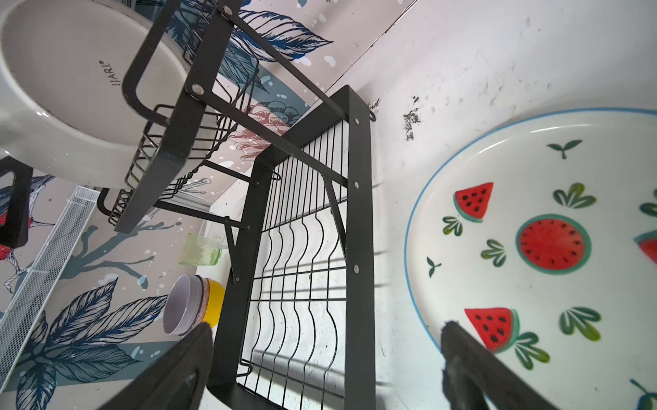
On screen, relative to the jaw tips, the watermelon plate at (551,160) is higher.
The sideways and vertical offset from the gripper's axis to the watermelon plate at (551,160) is 0.181 meters to the right and 0.033 meters up.
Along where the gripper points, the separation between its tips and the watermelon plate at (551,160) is 0.114 meters.
